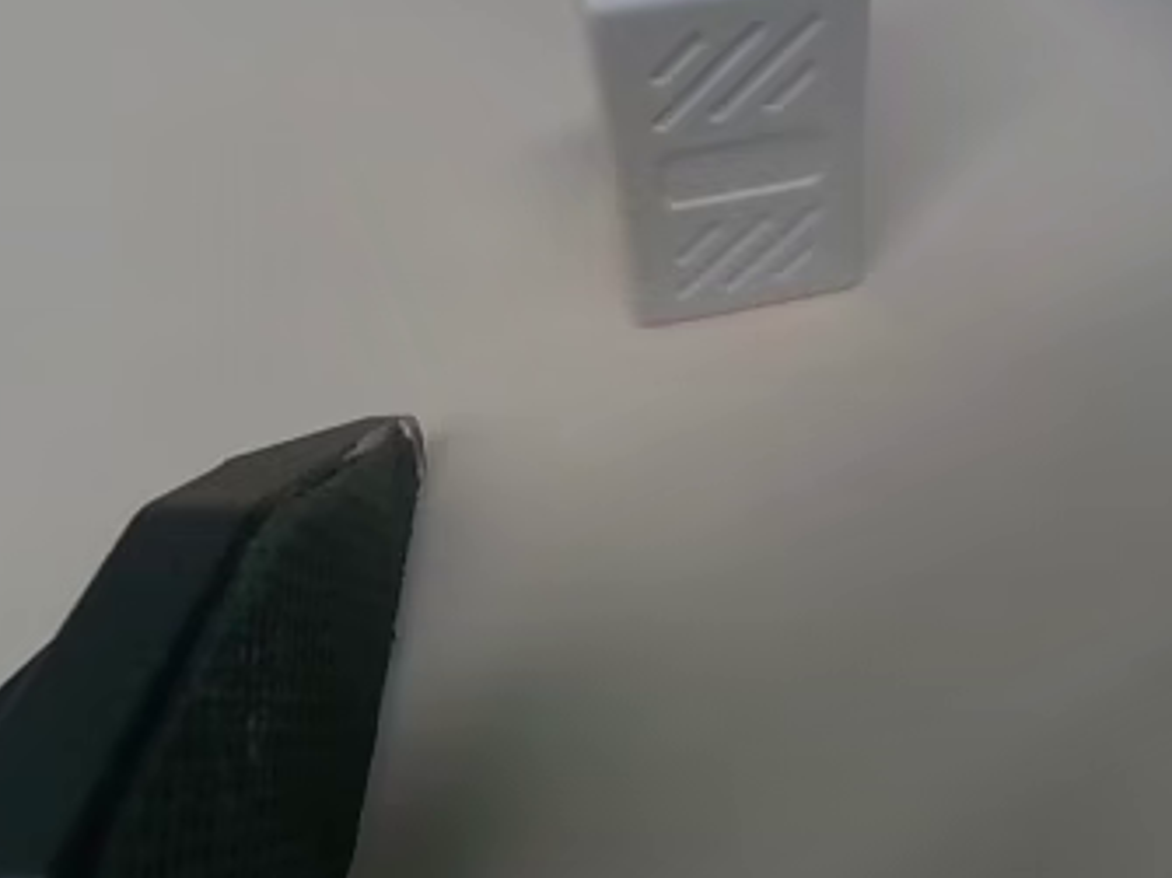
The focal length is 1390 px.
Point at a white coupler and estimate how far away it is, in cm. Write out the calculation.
Pixel: (718, 75)
Edges: (603, 99), (865, 51)
Size in the image = √((865 − 603)² + (99 − 51)²) = 266 px
Real size ≈ 1.9 cm
Depth = focal length × real size / size in the image = 1390 × 1.9 / 266 = 9.9 cm
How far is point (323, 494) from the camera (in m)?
0.083
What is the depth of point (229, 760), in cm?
6.7
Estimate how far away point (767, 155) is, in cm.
10.3
